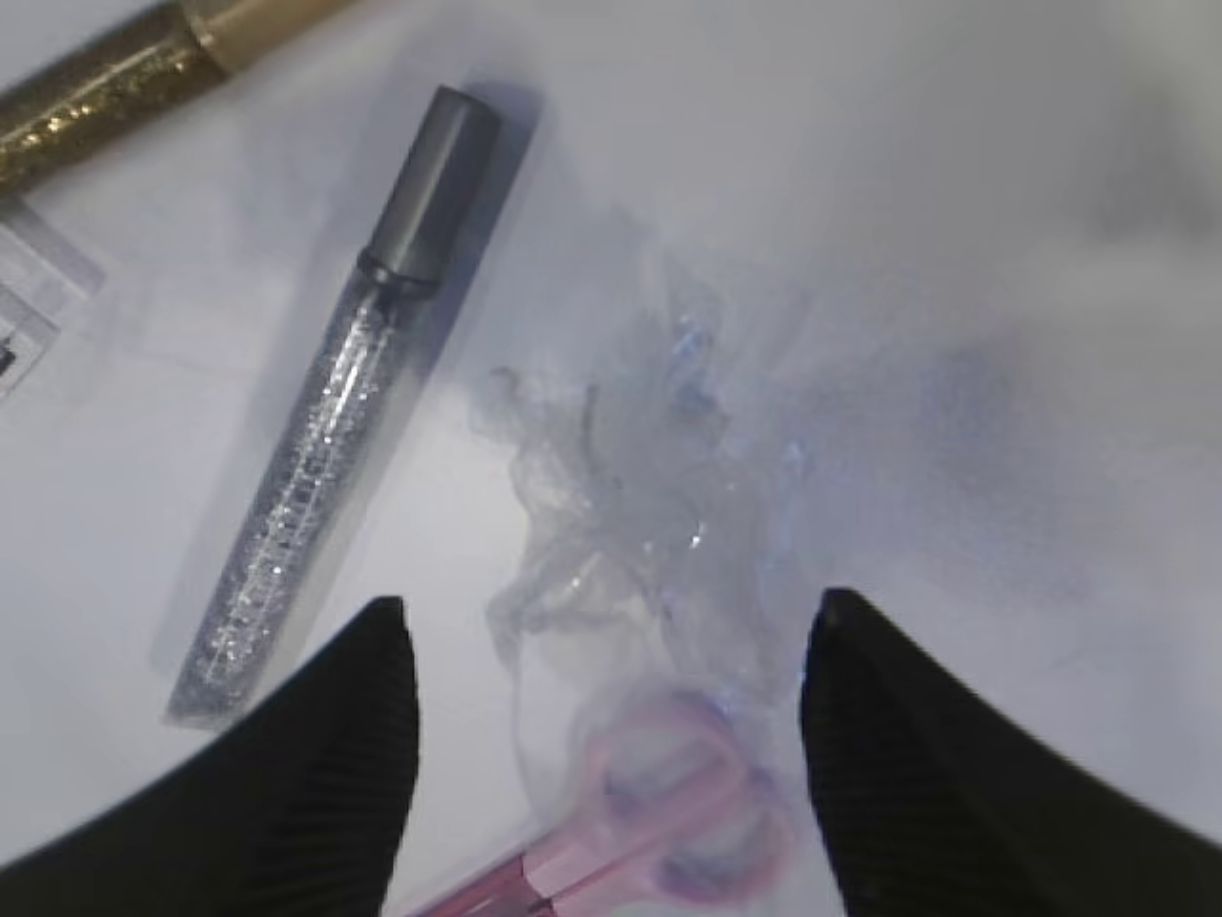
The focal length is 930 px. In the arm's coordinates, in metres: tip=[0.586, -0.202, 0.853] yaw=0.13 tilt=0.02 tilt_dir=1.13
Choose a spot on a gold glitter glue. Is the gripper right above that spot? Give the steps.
Gold glitter glue: at (134, 67)
Where the gripper would land: (596, 432)
Offset right in the picture: about -0.070 m
Offset up in the picture: about 0.064 m
Picture right, in the arm's axes = (cos(yaw), sin(yaw)) = (cos(0.13), sin(0.13)) = (0.992, 0.130)
Picture up, in the arm's axes = (-sin(yaw), cos(yaw)) = (-0.130, 0.992)
Move = offset right * picture right + offset up * picture up = -0.070 * (0.992, 0.130) + 0.064 * (-0.130, 0.992) = (-0.078, 0.054) m
New position = tip + move = (0.586, -0.202) + (-0.078, 0.054) = (0.508, -0.148) m
Length of the move = sqrt((-0.078)^2 + 0.054^2) = 0.095 m
Lined up (within 0.02 m)? 0.095 >= 0.02, so no
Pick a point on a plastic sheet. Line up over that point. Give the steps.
Plastic sheet: at (640, 495)
Where the gripper would land: (596, 432)
Offset right in the picture: about 0.008 m
Offset up in the picture: about -0.013 m
Picture right, in the arm's axes = (cos(yaw), sin(yaw)) = (cos(0.13), sin(0.13)) = (0.992, 0.130)
Picture up, in the arm's axes = (-sin(yaw), cos(yaw)) = (-0.130, 0.992)
Move = offset right * picture right + offset up * picture up = 0.008 * (0.992, 0.130) + (-0.013) * (-0.130, 0.992) = (0.010, -0.012) m
New position = tip + move = (0.586, -0.202) + (0.010, -0.012) = (0.596, -0.214) m
Length of the move = sqrt(0.010^2 + (-0.012)^2) = 0.016 m
Lined up before moving (within 0.02 m)? 0.016 < 0.02, so yes
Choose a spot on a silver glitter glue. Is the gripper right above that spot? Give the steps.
Silver glitter glue: at (335, 428)
Where the gripper would land: (596, 432)
Offset right in the picture: about -0.046 m
Offset up in the picture: about 0.006 m
Picture right, in the arm's axes = (cos(yaw), sin(yaw)) = (cos(0.13), sin(0.13)) = (0.992, 0.130)
Picture up, in the arm's axes = (-sin(yaw), cos(yaw)) = (-0.130, 0.992)
Move = offset right * picture right + offset up * picture up = -0.046 * (0.992, 0.130) + 0.006 * (-0.130, 0.992) = (-0.046, 0.000) m
New position = tip + move = (0.586, -0.202) + (-0.046, 0.000) = (0.540, -0.202) m
Length of the move = sqrt((-0.046)^2 + 0.000^2) = 0.046 m
Lined up (within 0.02 m)? 0.046 >= 0.02, so no
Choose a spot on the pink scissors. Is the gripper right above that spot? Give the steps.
Pink scissors: at (667, 831)
Where the gripper would land: (596, 432)
Offset right in the picture: about 0.014 m
Offset up in the picture: about -0.087 m
Picture right, in the arm's axes = (cos(yaw), sin(yaw)) = (cos(0.13), sin(0.13)) = (0.992, 0.130)
Picture up, in the arm's axes = (-sin(yaw), cos(yaw)) = (-0.130, 0.992)
Move = offset right * picture right + offset up * picture up = 0.014 * (0.992, 0.130) + (-0.087) * (-0.130, 0.992) = (0.025, -0.084) m
New position = tip + move = (0.586, -0.202) + (0.025, -0.084) = (0.611, -0.286) m
Length of the move = sqrt(0.025^2 + (-0.084)^2) = 0.088 m
Lined up (within 0.02 m)? 0.088 >= 0.02, so no
